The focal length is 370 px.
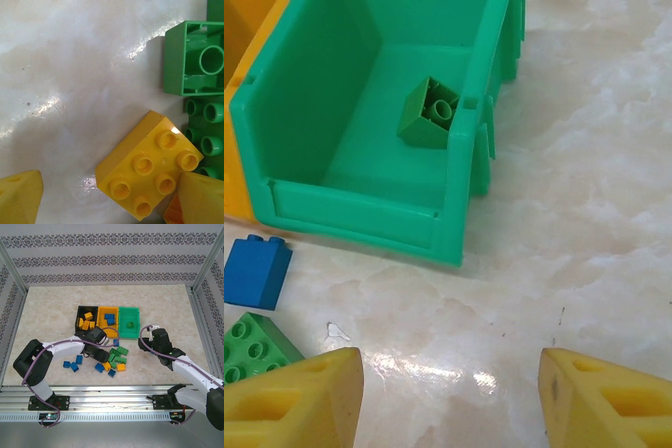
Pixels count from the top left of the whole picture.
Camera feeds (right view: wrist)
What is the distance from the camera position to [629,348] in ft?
0.579

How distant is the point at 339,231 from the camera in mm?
191

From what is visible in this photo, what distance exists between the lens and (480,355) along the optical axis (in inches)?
7.38

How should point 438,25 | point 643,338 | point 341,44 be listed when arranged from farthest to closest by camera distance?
1. point 438,25
2. point 341,44
3. point 643,338

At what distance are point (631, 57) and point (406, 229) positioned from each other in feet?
0.636

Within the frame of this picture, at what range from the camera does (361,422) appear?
18.5 cm

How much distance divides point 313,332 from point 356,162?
110mm

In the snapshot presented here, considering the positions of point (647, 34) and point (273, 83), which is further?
point (647, 34)

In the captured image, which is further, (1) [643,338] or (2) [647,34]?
(2) [647,34]

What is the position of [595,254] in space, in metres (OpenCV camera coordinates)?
(0.080, 0.016, 0.198)

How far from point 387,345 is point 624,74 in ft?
0.739

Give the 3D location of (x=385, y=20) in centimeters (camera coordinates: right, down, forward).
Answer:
(-4.6, -14.7, 26.5)

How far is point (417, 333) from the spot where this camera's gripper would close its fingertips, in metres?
0.109

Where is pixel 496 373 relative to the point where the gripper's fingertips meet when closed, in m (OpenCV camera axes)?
(0.023, 0.038, 0.090)

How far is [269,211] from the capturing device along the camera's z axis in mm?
198

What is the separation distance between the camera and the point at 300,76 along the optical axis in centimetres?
20.5

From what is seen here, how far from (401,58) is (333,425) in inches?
10.39

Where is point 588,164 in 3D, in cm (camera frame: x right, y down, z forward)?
(8.4, -3.5, 21.9)

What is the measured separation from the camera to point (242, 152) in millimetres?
186

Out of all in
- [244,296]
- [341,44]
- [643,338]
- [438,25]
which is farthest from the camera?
[438,25]

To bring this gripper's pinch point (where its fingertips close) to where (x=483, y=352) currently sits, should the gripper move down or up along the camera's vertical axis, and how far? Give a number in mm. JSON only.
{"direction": "down", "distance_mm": 30}

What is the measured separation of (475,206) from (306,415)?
0.172 meters

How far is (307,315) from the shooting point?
0.699 ft

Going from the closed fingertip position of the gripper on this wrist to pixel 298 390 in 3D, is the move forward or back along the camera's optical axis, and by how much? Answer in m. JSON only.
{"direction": "back", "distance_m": 0.024}

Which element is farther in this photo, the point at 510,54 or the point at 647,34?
the point at 647,34

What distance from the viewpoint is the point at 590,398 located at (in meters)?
0.065

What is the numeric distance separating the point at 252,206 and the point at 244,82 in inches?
2.50
